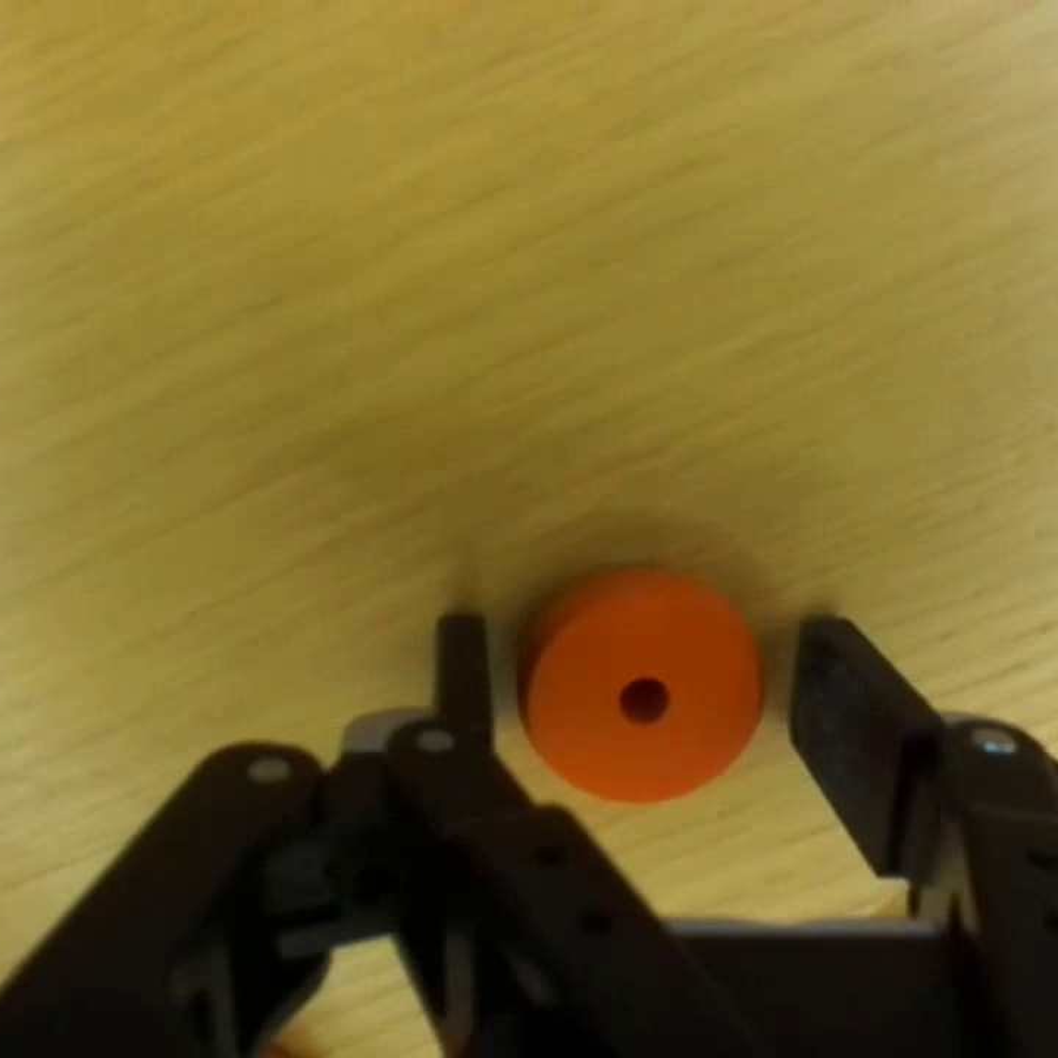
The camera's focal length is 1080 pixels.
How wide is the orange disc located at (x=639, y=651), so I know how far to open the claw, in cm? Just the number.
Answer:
3.5
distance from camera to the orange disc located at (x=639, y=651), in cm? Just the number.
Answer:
15.7
